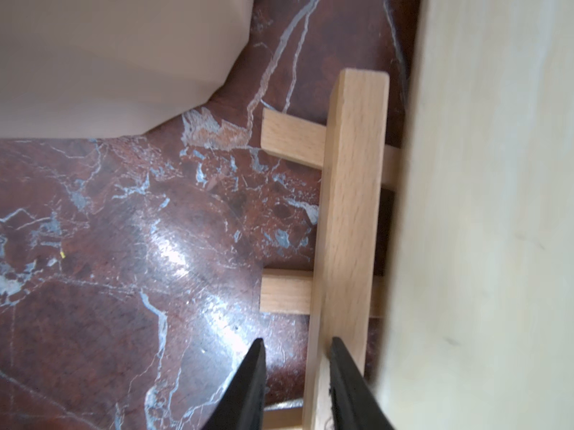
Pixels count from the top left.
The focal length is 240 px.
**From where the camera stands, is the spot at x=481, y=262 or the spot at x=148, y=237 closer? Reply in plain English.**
The nearer one is the spot at x=481, y=262.

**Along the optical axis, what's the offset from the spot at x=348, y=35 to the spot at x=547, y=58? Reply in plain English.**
Approximately -3.4 cm.

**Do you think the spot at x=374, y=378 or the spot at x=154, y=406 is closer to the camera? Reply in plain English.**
The spot at x=374, y=378 is closest.

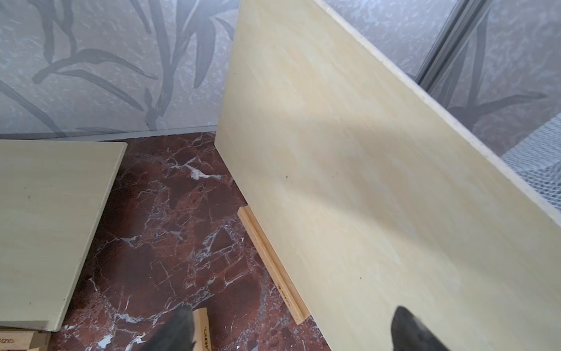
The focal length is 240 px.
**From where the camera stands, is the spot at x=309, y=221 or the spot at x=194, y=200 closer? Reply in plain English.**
The nearer one is the spot at x=309, y=221.

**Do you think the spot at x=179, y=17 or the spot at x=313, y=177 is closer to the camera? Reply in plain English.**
The spot at x=313, y=177 is closest.

